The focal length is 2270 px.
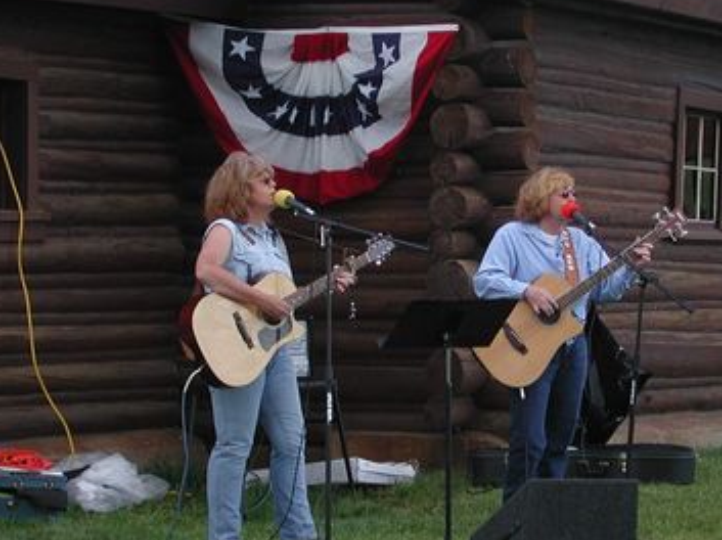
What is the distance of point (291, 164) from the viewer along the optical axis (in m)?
14.1

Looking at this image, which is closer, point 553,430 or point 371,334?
point 553,430

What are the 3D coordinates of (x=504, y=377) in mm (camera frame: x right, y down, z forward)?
(718, 539, 11375)

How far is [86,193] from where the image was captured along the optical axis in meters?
14.2

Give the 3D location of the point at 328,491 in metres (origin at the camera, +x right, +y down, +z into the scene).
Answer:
(-0.15, 1.01, 10.39)

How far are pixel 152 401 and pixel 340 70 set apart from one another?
2505mm

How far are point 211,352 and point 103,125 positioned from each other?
13.2ft

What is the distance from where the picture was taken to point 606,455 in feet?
43.8

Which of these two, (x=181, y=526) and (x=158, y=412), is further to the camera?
(x=158, y=412)

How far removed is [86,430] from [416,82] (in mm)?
2984

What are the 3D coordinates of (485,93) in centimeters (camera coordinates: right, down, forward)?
(77, -109, 1392)

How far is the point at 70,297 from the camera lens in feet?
46.2

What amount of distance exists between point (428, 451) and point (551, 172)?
3.01 m

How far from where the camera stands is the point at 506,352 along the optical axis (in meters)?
11.4

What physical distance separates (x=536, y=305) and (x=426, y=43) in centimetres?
281

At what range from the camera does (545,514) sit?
9.73 metres

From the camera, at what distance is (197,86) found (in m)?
14.3

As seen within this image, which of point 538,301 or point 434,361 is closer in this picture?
point 538,301

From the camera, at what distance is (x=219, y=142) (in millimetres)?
14422

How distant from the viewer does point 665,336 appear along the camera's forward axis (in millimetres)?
15755

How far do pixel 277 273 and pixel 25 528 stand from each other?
82.5 inches
